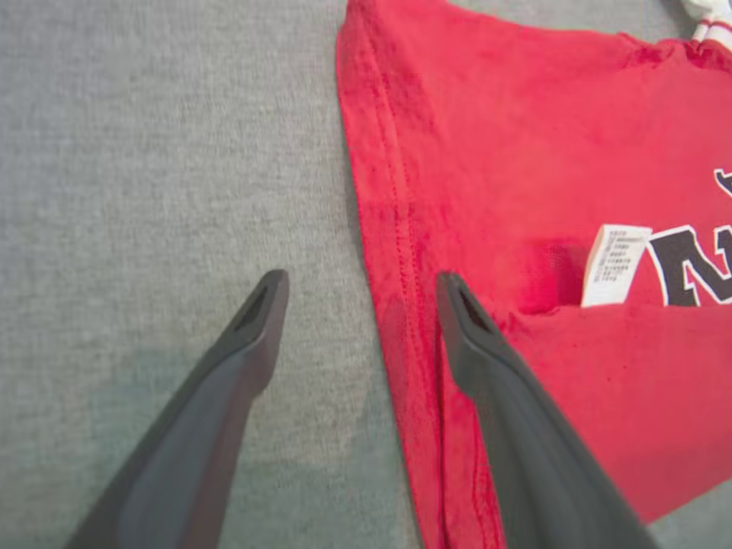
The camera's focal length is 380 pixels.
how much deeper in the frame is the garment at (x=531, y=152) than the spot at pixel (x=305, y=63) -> 0.034 meters
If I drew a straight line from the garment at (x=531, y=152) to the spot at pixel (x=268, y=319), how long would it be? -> 0.146 meters
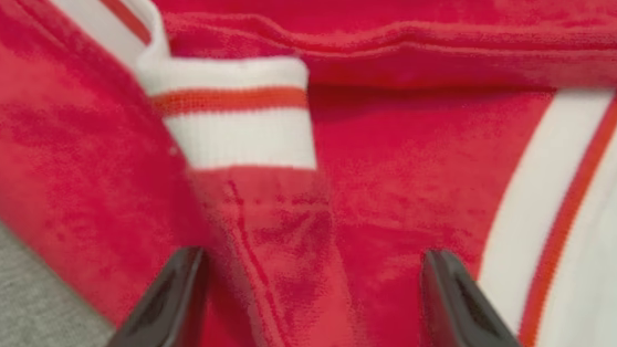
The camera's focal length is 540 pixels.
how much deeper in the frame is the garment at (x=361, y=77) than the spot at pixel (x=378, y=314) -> 0.021 meters
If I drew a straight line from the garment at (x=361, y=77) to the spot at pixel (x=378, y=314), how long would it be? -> 0.053 meters
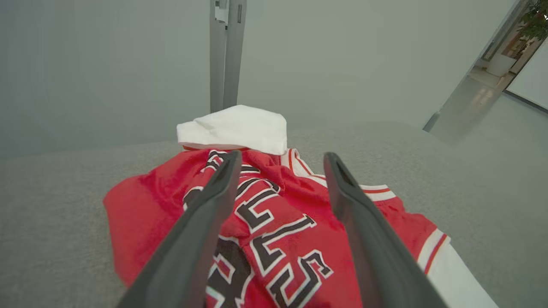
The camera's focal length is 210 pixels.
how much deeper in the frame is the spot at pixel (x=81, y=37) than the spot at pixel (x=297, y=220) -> 0.211 meters
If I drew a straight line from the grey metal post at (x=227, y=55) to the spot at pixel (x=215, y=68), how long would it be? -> 0.041 meters
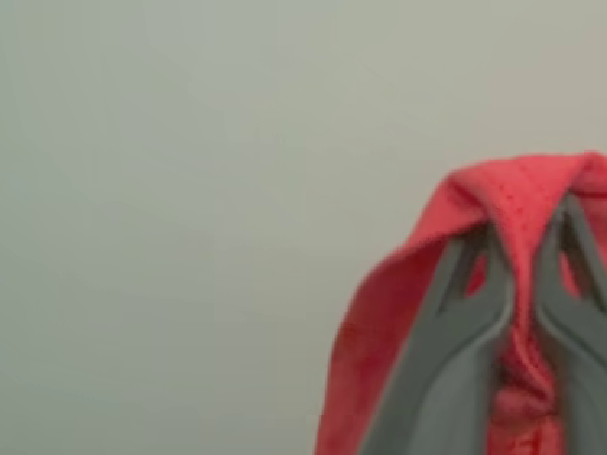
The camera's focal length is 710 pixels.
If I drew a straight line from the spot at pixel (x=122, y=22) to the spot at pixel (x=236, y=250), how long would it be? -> 0.105 meters
